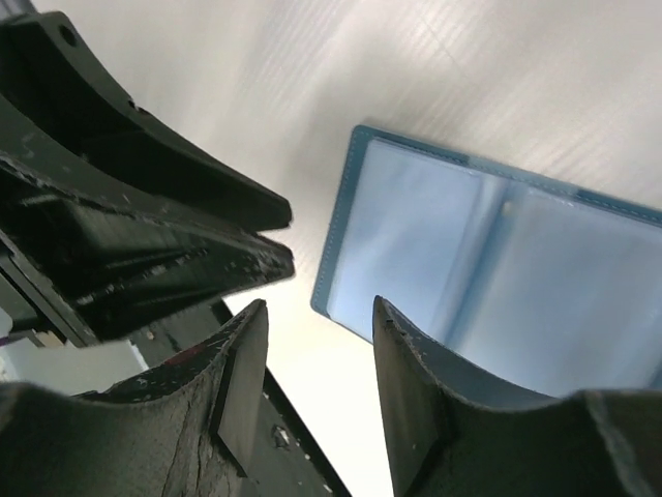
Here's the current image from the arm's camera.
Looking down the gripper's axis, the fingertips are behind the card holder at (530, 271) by 0.6 inches.
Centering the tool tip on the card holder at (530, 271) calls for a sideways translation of 3.2 inches to the right.
